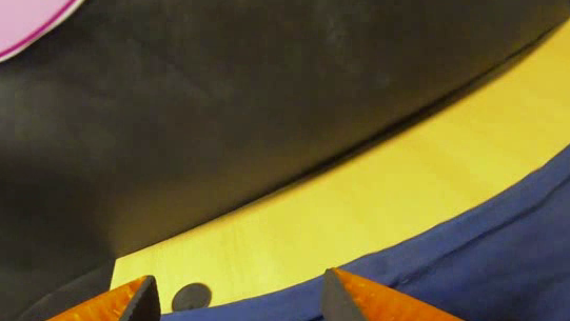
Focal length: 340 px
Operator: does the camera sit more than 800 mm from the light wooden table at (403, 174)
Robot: No.
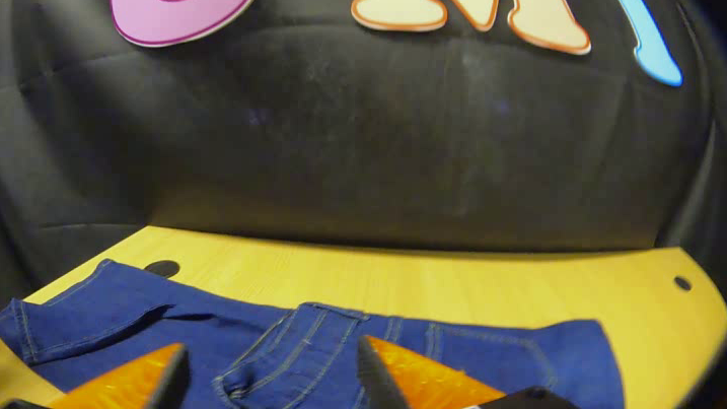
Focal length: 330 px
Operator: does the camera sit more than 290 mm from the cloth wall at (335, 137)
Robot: Yes.
